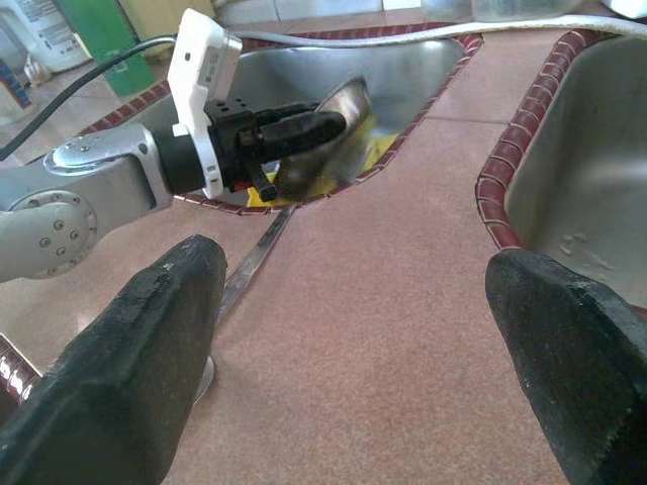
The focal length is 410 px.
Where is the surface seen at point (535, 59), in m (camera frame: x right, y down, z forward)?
(0.174, -0.146, 0.330)

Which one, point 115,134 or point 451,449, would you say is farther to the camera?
point 115,134

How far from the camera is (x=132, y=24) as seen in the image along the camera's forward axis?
568 mm

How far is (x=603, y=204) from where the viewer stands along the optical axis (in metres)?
0.40

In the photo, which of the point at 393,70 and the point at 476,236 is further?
the point at 393,70

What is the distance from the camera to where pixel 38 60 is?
0.76 m

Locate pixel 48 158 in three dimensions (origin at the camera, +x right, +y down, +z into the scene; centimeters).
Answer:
(-16.1, -4.6, 23.7)

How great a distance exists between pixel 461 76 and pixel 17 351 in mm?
374

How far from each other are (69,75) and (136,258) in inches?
26.60

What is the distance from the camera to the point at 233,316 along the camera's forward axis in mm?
210

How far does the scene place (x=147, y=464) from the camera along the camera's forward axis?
0.06 meters

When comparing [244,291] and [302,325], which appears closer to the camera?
[302,325]

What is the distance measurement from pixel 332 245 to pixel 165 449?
16.9 centimetres

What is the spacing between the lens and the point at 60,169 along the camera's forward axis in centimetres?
23.0

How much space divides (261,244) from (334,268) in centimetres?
5.4

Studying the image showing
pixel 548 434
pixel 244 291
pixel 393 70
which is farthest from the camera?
pixel 393 70

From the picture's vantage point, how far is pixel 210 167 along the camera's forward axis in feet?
0.86

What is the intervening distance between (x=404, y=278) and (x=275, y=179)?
15.0 centimetres

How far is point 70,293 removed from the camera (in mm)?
262

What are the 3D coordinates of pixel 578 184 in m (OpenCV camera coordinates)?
(0.259, -0.054, 0.409)

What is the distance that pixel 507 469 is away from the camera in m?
0.13

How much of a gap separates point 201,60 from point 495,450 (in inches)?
9.17

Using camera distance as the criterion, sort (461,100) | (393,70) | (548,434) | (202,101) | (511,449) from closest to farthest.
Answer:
1. (548,434)
2. (511,449)
3. (202,101)
4. (461,100)
5. (393,70)
